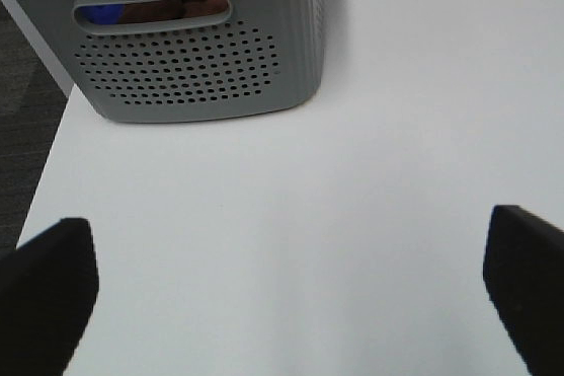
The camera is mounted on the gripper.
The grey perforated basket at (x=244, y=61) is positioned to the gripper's left.
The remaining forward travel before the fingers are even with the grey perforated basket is 30.8 centimetres.
